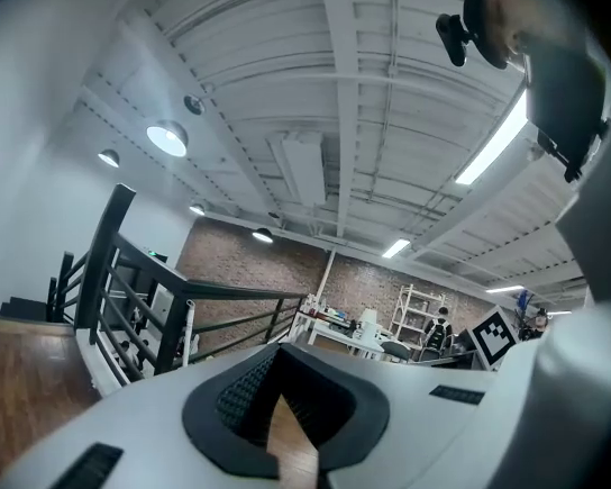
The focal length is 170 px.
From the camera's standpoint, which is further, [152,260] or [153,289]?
[153,289]

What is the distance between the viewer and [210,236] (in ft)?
20.186

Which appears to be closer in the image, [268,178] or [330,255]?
[268,178]

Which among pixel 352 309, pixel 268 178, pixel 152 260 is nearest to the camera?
pixel 152 260

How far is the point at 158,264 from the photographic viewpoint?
57.2 cm

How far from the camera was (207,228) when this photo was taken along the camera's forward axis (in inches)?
248.21

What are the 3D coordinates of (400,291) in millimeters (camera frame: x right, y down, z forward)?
(2815, 1340, 4633)

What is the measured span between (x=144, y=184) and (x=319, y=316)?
618.1 cm

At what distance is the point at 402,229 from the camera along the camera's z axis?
382.8 cm

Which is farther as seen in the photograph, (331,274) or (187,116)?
(331,274)

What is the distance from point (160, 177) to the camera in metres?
4.228

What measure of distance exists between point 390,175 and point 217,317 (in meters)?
6.221

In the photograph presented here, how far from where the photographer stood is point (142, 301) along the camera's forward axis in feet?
1.891

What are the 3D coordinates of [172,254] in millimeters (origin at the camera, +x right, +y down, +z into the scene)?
(-5385, 351, 5632)

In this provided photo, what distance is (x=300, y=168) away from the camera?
245.7cm

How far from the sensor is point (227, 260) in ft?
18.801

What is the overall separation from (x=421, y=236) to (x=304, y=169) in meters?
3.117

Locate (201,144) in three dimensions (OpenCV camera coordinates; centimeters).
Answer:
(-209.4, -215.0, 287.8)

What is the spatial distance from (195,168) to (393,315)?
22.663ft

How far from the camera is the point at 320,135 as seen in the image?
78.17 inches

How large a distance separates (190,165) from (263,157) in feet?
7.993

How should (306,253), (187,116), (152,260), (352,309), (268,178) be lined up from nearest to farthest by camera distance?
1. (152,260)
2. (187,116)
3. (268,178)
4. (352,309)
5. (306,253)

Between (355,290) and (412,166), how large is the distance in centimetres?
358.3
